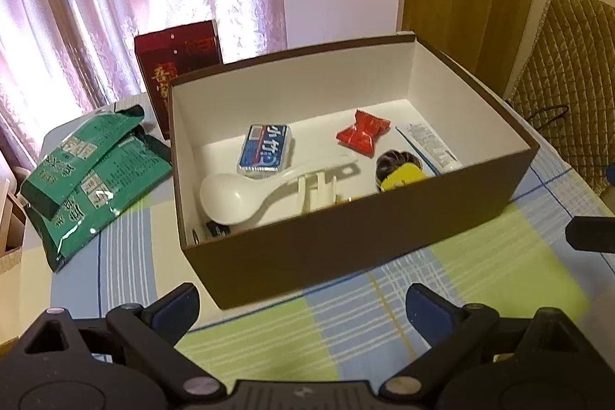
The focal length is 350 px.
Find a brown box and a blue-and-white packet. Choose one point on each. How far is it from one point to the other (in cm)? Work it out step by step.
Brown box: at (357, 233), depth ≈ 27.9 cm
Blue-and-white packet: at (267, 149), depth ≈ 40.5 cm
Offset in the image plane ≈ 12.4 cm
Depth offset = 40.5 - 27.9 = 12.6 cm
Distance = √(offset in the image plane² + depth offset²) = √(12.4² + 12.6²) = 17.7 cm
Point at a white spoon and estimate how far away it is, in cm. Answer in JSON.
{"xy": [260, 191], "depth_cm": 38.4}
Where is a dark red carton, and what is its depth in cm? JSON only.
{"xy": [177, 66], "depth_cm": 38.7}
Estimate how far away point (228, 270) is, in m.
0.259
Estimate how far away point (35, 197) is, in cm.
38.7
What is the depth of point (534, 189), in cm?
39.5
